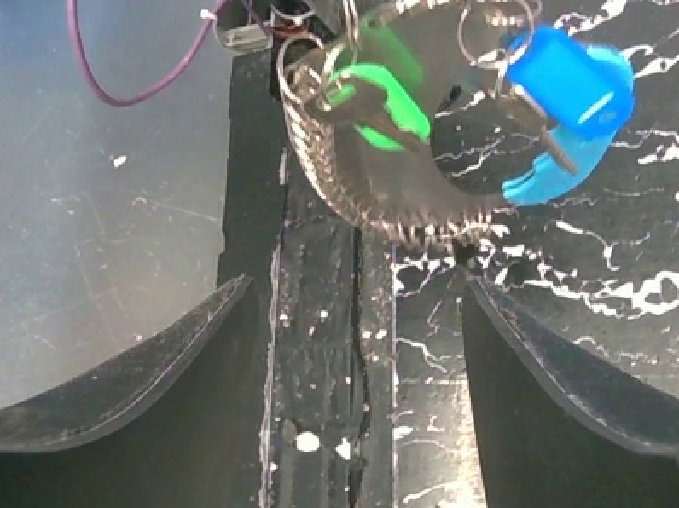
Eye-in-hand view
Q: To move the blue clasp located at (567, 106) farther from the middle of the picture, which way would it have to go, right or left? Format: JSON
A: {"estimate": "right"}
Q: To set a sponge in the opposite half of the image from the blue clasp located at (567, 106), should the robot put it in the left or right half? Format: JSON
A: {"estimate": "left"}
